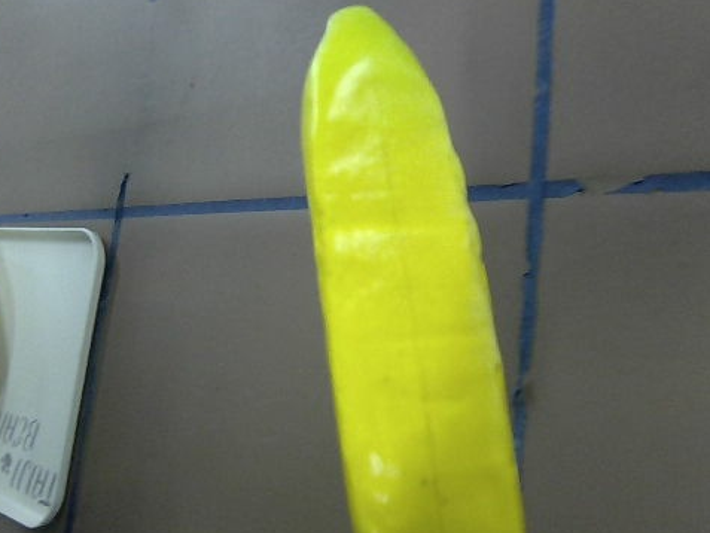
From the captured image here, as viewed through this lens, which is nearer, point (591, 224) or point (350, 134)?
point (350, 134)

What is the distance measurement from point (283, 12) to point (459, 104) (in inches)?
7.62

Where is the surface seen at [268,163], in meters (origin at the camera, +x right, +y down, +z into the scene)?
(-0.066, -0.079, 0.528)

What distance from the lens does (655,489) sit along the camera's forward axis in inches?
12.84

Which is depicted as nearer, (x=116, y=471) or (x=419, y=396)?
(x=419, y=396)

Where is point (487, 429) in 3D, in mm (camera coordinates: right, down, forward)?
(25, 31, 128)

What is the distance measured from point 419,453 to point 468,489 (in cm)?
1.1

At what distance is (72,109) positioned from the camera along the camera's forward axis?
71.6cm

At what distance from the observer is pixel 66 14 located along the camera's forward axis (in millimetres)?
760

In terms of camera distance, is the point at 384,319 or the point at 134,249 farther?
the point at 134,249

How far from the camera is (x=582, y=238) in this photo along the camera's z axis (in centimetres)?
36.9

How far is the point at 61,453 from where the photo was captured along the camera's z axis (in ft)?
2.013

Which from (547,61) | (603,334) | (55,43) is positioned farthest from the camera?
(55,43)

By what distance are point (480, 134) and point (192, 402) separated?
0.968ft

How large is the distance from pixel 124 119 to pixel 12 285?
0.220m

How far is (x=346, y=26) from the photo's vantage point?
156 millimetres

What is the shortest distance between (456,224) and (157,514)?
476 mm

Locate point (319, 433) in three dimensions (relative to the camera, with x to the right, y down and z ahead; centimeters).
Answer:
(-2.3, 11.0, 45.5)

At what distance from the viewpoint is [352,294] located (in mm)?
137

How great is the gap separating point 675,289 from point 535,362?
82mm

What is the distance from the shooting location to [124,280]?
0.612 metres

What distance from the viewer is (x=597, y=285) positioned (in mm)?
360

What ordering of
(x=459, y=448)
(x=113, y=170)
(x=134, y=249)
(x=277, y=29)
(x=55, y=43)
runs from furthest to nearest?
(x=55, y=43) > (x=113, y=170) > (x=134, y=249) > (x=277, y=29) > (x=459, y=448)
